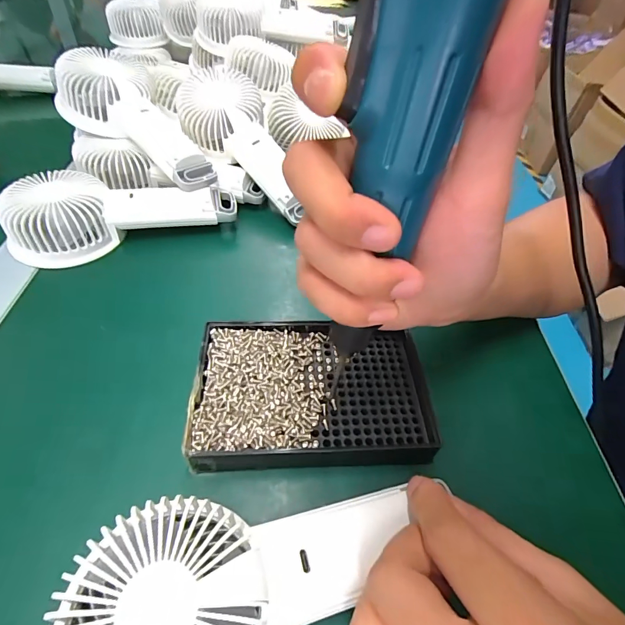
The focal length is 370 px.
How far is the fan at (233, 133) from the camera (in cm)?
36.1
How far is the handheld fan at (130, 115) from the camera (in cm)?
34.9
